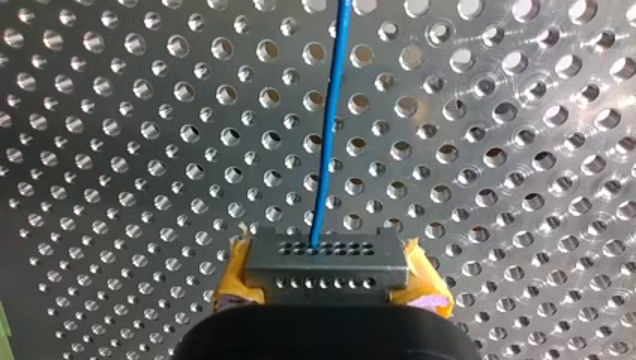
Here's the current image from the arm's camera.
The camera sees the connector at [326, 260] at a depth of 11.6 centimeters.
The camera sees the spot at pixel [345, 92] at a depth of 19.4 centimeters.
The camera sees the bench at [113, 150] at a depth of 22.7 centimeters.
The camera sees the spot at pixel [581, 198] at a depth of 20.1 centimeters.
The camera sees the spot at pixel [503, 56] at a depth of 17.8 centimeters.
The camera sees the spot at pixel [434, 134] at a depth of 19.7 centimeters.
